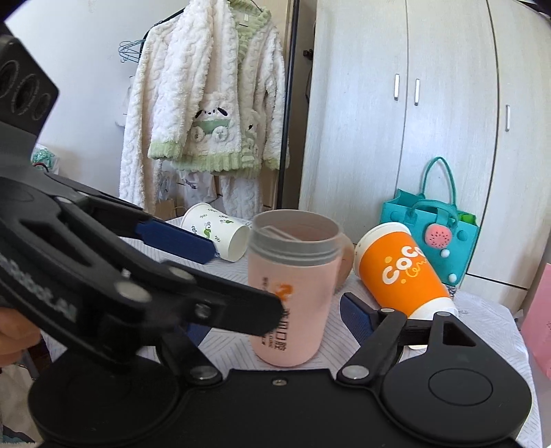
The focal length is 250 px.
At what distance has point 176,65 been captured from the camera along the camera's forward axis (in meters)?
0.55

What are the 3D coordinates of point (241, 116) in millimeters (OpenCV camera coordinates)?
(-116, -398, 753)

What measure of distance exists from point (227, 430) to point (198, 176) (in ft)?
4.30

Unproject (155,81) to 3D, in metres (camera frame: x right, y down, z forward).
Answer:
(-0.460, -0.597, 0.751)

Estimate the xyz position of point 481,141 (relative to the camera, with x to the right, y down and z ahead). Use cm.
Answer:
(69.2, -34.0, 62.4)

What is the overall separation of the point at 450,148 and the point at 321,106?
488 millimetres

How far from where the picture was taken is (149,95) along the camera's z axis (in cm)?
76.4

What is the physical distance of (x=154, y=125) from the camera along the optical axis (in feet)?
2.08

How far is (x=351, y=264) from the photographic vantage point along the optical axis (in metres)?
0.29

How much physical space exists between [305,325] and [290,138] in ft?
3.18

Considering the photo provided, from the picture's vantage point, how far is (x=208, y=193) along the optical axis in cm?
131.4

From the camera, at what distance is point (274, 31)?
2.422 feet

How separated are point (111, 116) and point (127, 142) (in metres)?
0.56

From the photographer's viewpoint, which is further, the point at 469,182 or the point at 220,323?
the point at 469,182

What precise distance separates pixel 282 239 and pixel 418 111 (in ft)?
2.79

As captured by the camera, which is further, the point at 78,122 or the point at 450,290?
the point at 78,122

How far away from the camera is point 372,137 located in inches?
31.51

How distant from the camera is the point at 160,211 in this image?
1316mm

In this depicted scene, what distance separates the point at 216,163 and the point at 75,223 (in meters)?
0.70

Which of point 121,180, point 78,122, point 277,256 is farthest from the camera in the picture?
point 78,122

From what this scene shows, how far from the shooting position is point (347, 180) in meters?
0.89

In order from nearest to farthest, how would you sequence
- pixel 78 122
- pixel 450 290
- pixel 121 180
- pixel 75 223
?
pixel 75 223 < pixel 450 290 < pixel 121 180 < pixel 78 122

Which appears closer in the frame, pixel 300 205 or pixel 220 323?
pixel 220 323
